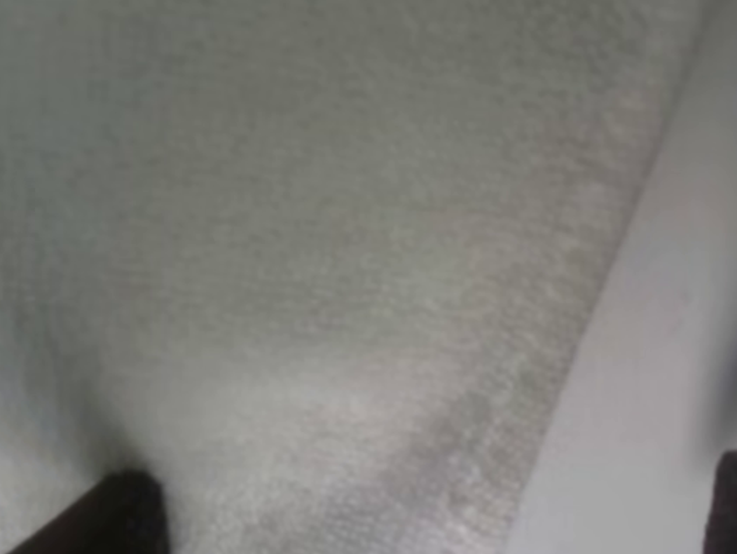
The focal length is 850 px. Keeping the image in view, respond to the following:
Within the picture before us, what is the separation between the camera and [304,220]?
0.101 m

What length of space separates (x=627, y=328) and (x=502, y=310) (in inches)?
0.67

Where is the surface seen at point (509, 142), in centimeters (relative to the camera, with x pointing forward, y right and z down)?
(9.9, 1.6, -1.6)

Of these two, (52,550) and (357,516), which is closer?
(52,550)

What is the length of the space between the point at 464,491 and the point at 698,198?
51 mm

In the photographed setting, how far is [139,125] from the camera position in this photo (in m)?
0.096

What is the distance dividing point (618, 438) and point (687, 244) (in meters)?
0.029

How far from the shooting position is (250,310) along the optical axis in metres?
0.106

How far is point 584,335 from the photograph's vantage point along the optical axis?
0.362 ft

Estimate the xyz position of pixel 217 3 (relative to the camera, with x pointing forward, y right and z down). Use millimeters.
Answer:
(90, -16, -29)

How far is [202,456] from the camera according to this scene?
0.115 m

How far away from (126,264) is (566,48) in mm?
57

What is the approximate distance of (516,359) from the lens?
0.364 feet

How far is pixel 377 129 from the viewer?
3.82 inches

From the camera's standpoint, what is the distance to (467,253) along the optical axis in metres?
0.104

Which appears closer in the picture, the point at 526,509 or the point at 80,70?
the point at 80,70

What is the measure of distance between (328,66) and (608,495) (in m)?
0.072

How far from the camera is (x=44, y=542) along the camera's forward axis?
9.3 centimetres

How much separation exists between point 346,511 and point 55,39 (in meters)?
0.071

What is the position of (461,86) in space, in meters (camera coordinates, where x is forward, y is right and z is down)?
(0.095, 0.010, -0.021)

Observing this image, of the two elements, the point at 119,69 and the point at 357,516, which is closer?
the point at 119,69
